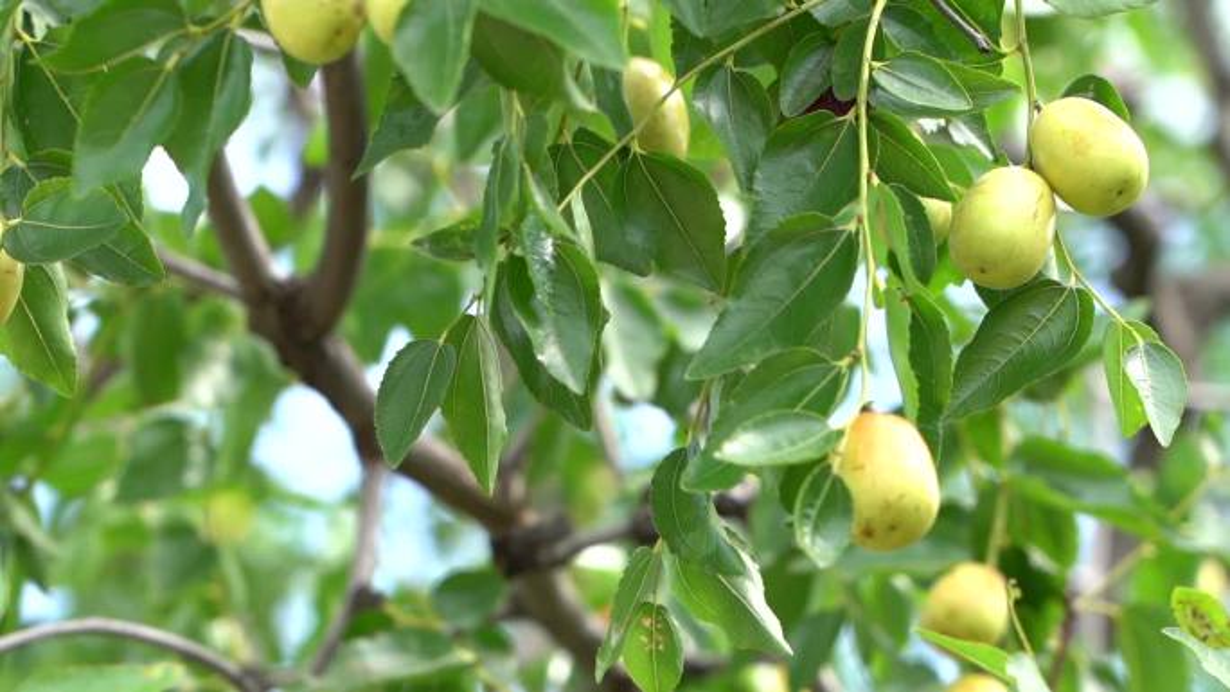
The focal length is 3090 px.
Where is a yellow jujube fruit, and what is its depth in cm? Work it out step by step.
Position in the image: (889, 482)
Edge pixels: (878, 414), (900, 547)
Apparent size = sqrt((900 - 878)**2 + (547 - 414)**2) = 135 px
True size ~ 3.4 cm
Distance from the camera = focal length * true size / apparent size = 3090 * 3.4 / 135 = 77.8 cm
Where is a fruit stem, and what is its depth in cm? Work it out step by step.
Position in the image: (1090, 286)
Edge pixels: (1056, 234), (1137, 340)
Apparent size = sqrt((1137 - 1056)**2 + (340 - 234)**2) = 133 px
True size ~ 3.7 cm
Distance from the camera = focal length * true size / apparent size = 3090 * 3.7 / 133 = 86.0 cm
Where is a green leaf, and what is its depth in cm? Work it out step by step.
Position in the image: (209, 112)
Edge pixels: (184, 227), (229, 31)
Apparent size = sqrt((229 - 184)**2 + (227 - 31)**2) = 201 px
True size ~ 5.2 cm
Distance from the camera = focal length * true size / apparent size = 3090 * 5.2 / 201 = 79.9 cm
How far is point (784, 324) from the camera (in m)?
0.792
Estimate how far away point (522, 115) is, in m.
0.788
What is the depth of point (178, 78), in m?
0.792
